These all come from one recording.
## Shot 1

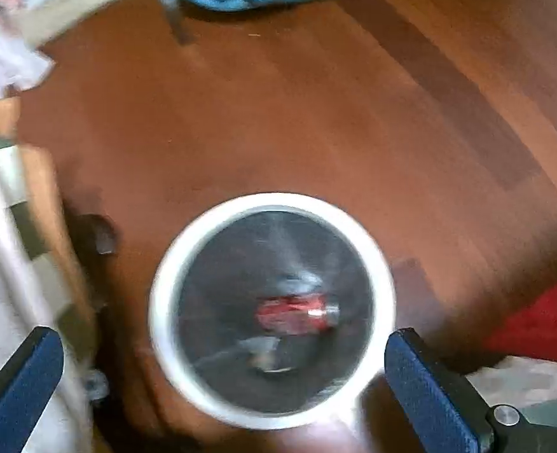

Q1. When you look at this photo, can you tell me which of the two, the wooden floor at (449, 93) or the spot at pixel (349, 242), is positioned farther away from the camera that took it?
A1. wooden floor at (449, 93)

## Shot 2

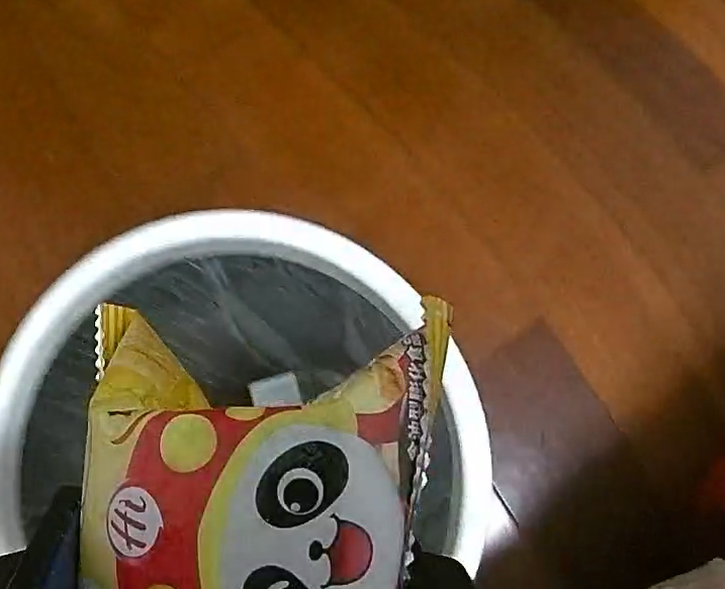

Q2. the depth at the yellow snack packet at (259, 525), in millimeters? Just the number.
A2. 84

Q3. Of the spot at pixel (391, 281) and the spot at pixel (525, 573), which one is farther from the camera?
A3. spot at pixel (525, 573)

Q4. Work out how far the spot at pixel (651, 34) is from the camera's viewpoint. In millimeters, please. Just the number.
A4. 614

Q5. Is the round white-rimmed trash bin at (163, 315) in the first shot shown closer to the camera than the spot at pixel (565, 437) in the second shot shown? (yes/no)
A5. Yes.

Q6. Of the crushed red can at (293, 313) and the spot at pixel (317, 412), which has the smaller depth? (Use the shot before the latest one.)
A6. spot at pixel (317, 412)

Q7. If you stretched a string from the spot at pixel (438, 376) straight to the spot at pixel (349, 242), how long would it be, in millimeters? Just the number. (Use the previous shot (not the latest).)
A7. 327

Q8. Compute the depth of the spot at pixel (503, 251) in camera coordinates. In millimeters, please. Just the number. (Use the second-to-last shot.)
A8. 643

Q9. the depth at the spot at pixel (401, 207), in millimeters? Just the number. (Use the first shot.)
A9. 691

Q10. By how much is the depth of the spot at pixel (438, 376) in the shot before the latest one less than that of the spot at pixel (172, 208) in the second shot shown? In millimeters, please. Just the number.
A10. 511

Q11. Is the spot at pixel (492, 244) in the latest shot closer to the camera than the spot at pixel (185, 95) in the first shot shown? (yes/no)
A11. Yes.

